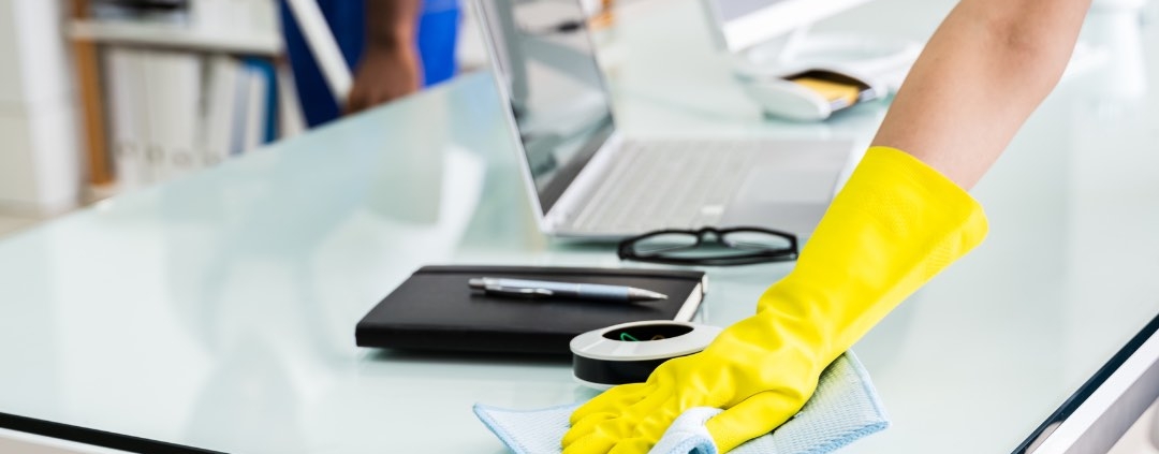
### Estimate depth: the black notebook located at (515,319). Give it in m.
Maybe 1.26 m.

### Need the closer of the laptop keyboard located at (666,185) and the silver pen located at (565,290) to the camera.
The silver pen sits closer.

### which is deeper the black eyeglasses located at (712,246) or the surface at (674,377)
I'd go with the black eyeglasses located at (712,246).

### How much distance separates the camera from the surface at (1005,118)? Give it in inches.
Maybe 48 in.

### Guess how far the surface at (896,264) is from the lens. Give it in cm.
116 cm, roughly.

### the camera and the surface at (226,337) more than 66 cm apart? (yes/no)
Yes

